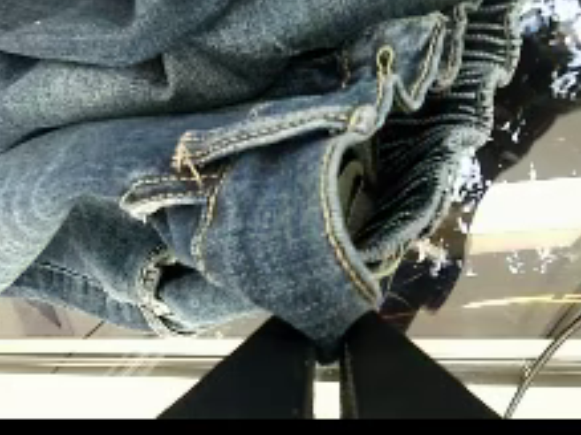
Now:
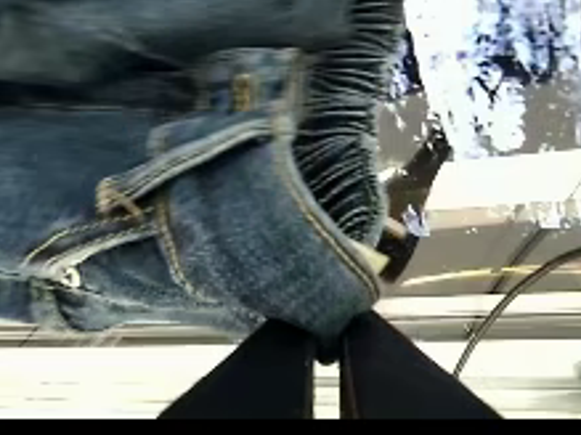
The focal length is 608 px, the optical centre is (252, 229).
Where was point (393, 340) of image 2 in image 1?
on the gripper
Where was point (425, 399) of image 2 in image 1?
on the gripper
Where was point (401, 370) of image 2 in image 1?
on the gripper
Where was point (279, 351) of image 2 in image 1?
on the gripper
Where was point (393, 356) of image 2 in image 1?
on the gripper
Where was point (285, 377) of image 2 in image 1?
on the gripper
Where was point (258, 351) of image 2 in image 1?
on the gripper
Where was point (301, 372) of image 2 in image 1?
on the gripper
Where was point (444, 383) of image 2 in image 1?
on the gripper
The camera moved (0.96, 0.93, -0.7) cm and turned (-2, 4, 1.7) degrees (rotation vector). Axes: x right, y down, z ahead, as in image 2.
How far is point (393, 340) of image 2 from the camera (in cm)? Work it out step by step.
Same point in image 1: it moves with the camera, so can't triangulate
Depth by eye ≈ 12.8 cm
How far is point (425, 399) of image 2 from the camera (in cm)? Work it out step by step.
Same point in image 1: it moves with the camera, so can't triangulate
Depth by eye ≈ 10.4 cm
